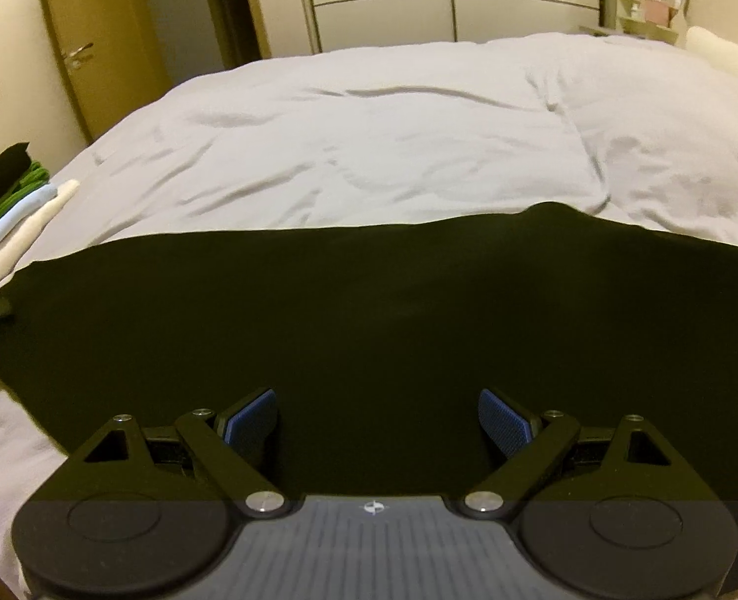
Which is the more distant of the long black garment at (378, 331) and the white bed at (378, 138)? The white bed
Next: depth of the point at (472, 83) minus depth of the point at (486, 363). [cm] About 37.2 centimetres
If I'm looking through this camera, how far away is the point at (486, 33) (cm)? About 137.1 centimetres
The point at (170, 34) — depth (cm)? About 190.0 centimetres
Which one is more in the foreground, the point at (168, 391) or the point at (273, 94)? The point at (168, 391)
Quick check: how far is the long black garment at (378, 331) from the white bed at (378, 138) (cm)? About 28.5 centimetres
